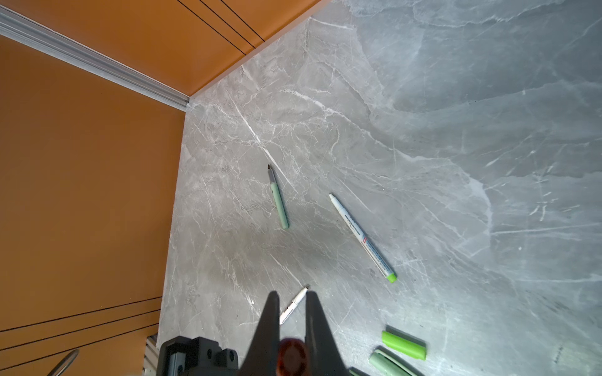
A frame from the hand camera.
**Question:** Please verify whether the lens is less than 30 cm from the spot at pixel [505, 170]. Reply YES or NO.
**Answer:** YES.

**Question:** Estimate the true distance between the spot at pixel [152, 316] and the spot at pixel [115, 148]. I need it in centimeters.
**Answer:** 48.3 cm.

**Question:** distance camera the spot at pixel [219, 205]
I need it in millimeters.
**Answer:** 500 mm.

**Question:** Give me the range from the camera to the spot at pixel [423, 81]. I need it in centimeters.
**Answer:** 25.9 cm.

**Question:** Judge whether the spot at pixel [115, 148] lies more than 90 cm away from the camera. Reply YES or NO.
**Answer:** NO.

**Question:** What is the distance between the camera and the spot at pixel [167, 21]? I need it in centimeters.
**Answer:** 48.1 cm.

